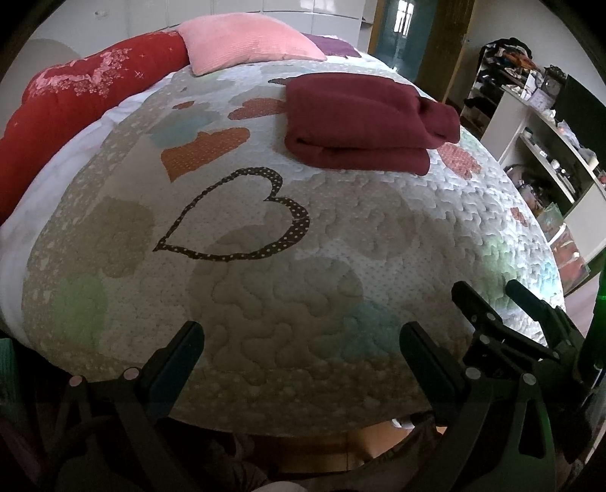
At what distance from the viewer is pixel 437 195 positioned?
0.728 feet

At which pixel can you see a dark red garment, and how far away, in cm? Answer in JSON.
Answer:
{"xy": [364, 121], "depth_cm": 18.1}

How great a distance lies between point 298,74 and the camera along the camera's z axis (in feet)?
1.390

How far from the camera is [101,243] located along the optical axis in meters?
0.159

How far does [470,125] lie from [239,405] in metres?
2.483

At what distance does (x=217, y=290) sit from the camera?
0.154 meters

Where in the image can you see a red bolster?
[76,98]

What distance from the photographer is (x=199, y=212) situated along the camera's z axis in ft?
0.605

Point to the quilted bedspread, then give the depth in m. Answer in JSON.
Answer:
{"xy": [265, 295], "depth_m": 0.155}

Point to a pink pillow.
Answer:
(242, 42)

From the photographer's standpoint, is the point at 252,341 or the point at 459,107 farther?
the point at 459,107

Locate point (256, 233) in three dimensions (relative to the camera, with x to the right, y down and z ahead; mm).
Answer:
(-34, -17, 177)

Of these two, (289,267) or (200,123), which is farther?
(200,123)

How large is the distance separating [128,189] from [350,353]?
0.268m

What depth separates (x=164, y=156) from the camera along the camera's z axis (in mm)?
228

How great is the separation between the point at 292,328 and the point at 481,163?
1.293 ft

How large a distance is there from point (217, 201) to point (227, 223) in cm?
2.8

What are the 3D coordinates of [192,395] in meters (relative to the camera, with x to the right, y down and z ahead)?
(-0.076, 0.098, 0.128)

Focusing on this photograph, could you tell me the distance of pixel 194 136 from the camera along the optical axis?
25.3 cm

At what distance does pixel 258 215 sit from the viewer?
0.611 ft
